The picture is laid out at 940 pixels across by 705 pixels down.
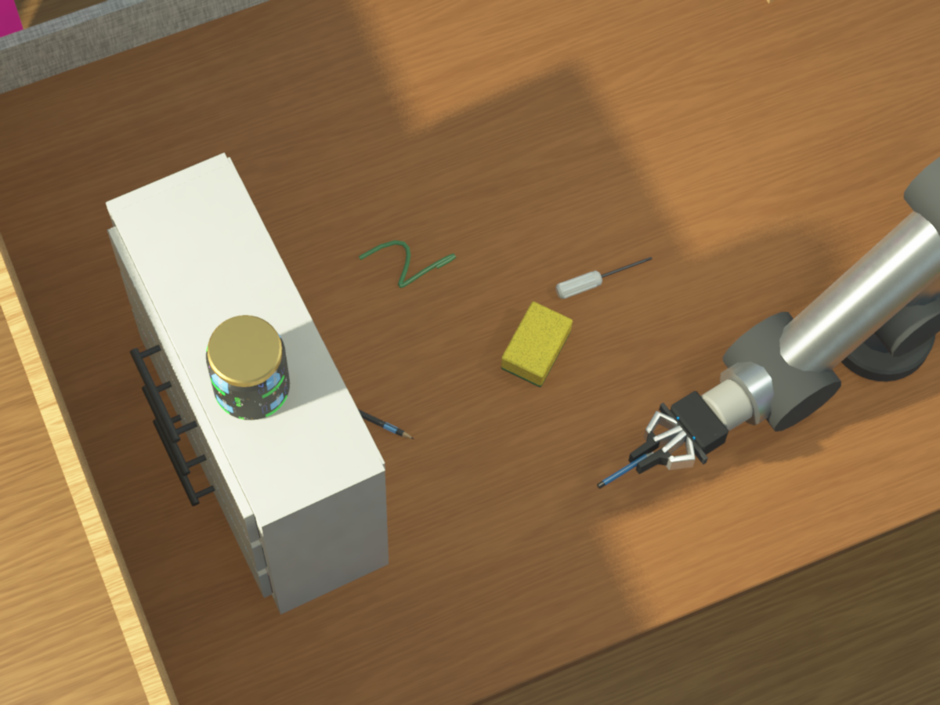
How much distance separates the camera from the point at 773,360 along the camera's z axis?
2.710 metres

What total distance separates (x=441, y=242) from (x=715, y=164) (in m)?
0.408

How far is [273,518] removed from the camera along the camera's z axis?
7.790 ft

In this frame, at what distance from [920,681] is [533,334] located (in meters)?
1.122

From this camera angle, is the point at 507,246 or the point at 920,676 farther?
the point at 920,676

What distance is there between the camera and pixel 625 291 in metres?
2.901

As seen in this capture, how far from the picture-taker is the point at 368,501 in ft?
8.114

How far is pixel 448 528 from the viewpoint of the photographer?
9.072ft

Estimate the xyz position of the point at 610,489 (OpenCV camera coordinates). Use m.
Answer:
(0.187, 0.182, 2.791)

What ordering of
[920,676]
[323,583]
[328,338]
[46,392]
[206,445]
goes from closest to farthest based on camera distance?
[46,392]
[206,445]
[323,583]
[328,338]
[920,676]

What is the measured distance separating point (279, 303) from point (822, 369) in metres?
0.719

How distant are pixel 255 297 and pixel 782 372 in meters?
0.699

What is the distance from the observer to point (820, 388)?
2694mm

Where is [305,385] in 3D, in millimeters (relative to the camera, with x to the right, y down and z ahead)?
(-190, 38, 2437)

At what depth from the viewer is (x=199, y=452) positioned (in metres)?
2.682

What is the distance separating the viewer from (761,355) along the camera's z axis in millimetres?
2717

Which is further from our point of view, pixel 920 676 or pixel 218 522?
pixel 920 676
